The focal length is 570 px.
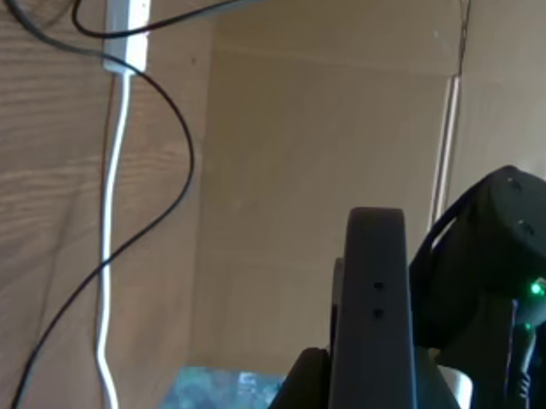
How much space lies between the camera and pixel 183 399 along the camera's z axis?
3.775ft

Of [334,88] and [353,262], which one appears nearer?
[353,262]

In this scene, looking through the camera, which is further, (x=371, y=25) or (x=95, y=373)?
(x=371, y=25)

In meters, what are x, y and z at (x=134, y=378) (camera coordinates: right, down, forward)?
(-0.182, 0.233, 0.808)

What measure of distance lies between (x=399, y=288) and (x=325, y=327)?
1.041 m

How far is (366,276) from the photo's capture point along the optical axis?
9.2 cm

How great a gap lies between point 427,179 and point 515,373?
0.901m

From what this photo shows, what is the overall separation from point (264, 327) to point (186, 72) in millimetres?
504

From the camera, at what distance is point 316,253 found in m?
1.078

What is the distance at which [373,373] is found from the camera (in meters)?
0.074

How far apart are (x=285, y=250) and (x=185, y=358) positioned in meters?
0.271

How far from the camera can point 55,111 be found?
504 mm

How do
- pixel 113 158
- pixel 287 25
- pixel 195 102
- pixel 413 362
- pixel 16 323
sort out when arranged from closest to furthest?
1. pixel 413 362
2. pixel 16 323
3. pixel 113 158
4. pixel 195 102
5. pixel 287 25

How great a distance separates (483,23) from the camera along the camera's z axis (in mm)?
973

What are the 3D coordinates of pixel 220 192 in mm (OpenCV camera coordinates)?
(-93, -24, 1076)

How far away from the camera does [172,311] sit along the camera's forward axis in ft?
3.169

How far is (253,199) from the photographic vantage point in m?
1.073
